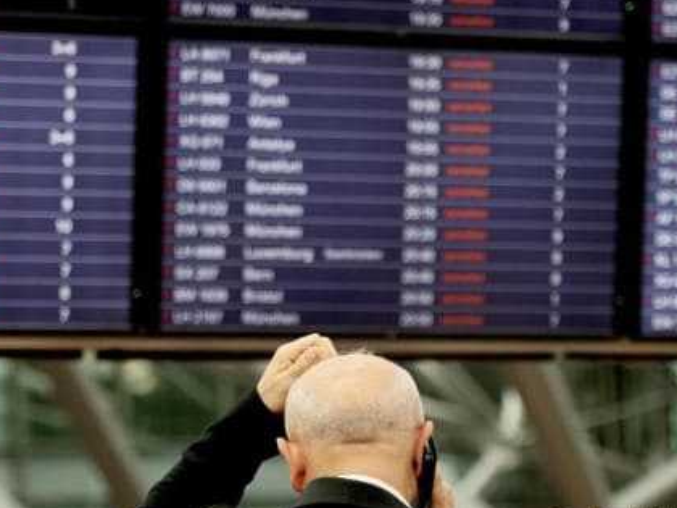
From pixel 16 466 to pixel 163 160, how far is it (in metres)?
35.3

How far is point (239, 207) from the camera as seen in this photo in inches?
328

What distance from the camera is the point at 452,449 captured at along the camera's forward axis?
41949mm

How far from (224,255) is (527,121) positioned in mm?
914

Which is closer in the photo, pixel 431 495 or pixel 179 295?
pixel 431 495

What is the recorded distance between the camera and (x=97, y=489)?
43718mm

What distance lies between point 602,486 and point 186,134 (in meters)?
5.05

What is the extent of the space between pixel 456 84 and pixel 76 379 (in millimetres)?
5275

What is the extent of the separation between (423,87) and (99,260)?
0.98 m

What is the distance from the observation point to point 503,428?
29.7 meters

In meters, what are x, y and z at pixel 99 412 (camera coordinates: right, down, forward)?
(-1.00, 0.66, 13.77)

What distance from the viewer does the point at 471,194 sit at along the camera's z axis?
863 cm

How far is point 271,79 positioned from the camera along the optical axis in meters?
8.37

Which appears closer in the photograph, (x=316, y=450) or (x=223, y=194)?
(x=316, y=450)

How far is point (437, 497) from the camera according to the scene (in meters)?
5.46

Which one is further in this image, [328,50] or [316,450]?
[328,50]

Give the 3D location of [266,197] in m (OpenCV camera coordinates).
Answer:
(-0.18, -0.14, 8.37)

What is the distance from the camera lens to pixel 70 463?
43.9 meters

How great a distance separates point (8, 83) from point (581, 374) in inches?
1442

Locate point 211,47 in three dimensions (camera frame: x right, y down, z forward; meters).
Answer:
(-0.32, -0.52, 8.29)

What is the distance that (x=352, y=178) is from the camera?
847 cm
